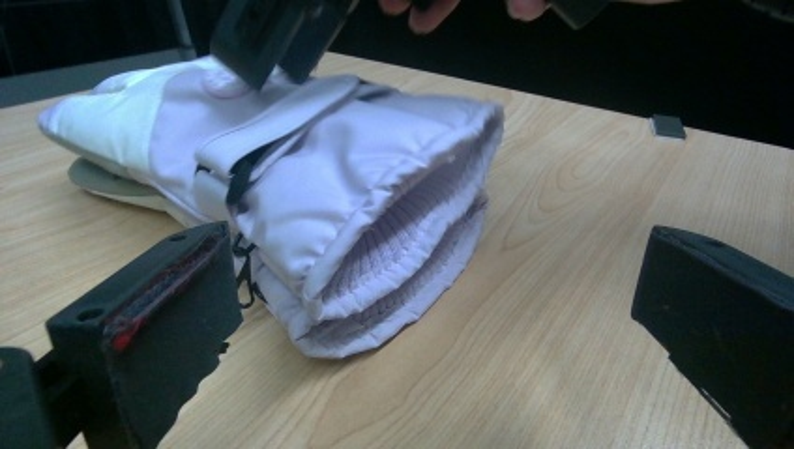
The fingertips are 58 millimeters off the tabletop.
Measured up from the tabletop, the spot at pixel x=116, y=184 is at 16 millimeters.
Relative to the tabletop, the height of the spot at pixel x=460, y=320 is 0 millimeters.
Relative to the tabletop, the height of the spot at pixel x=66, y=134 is 49 millimeters.
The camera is 130 millimeters above the tabletop.
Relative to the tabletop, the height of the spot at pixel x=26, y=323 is 0 millimeters.
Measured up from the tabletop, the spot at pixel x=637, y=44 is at 45 millimeters.
